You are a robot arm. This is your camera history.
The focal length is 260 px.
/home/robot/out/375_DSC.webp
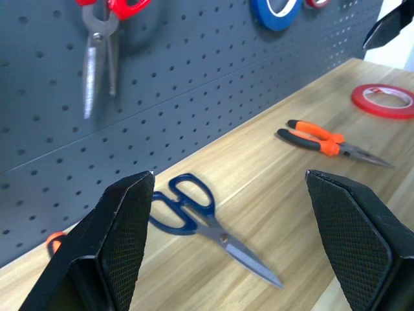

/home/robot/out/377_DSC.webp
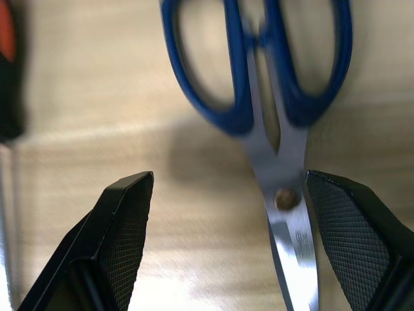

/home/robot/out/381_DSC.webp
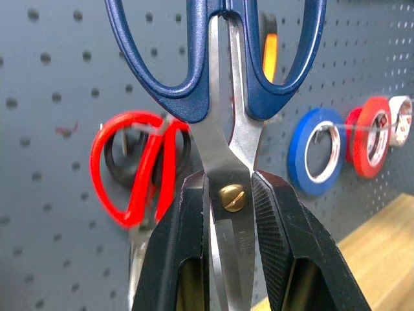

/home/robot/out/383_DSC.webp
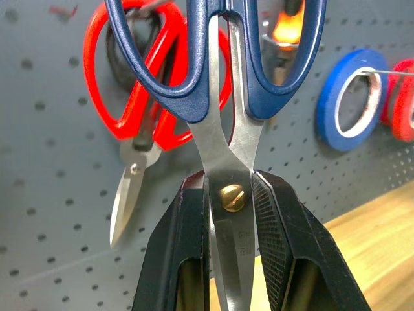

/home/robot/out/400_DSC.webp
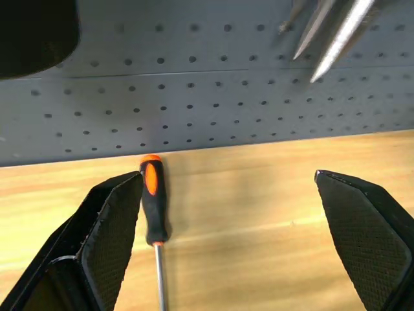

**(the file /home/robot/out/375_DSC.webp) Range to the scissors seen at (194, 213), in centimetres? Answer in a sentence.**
Along the camera's viewing axis, the scissors seen at (194, 213) are 30.2cm out.

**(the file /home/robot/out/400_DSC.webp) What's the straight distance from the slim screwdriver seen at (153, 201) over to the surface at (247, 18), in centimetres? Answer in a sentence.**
The distance separating the slim screwdriver seen at (153, 201) and the surface at (247, 18) is roughly 17.0cm.

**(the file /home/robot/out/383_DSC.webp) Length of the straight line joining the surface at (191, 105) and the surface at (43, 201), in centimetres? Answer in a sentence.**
The 3D distance between the surface at (191, 105) and the surface at (43, 201) comes to 17.1cm.

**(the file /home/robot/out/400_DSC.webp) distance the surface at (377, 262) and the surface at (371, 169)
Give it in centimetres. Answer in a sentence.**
In the real scene, the surface at (377, 262) and the surface at (371, 169) are separated by 25.2cm, point to point.

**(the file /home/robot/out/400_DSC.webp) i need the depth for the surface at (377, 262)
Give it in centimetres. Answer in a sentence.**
Relative to the camera, the surface at (377, 262) sits at a depth of 6.7cm.

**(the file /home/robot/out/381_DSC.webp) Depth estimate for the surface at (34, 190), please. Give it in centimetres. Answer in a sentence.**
In camera coordinates, the surface at (34, 190) has a depth of 18.3cm.

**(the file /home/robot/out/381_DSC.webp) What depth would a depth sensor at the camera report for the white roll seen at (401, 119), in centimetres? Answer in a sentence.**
The distance between the camera and the white roll seen at (401, 119) comes out to 42.2cm.

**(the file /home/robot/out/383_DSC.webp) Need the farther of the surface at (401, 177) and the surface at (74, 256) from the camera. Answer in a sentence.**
Comparing the surface at (74, 256) and the surface at (401, 177), the more distant object is the surface at (401, 177).

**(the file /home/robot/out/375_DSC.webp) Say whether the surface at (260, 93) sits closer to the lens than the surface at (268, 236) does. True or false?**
false

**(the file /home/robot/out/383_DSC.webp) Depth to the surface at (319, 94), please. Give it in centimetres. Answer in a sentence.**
Measured from the camera, the surface at (319, 94) is 27.4cm away.

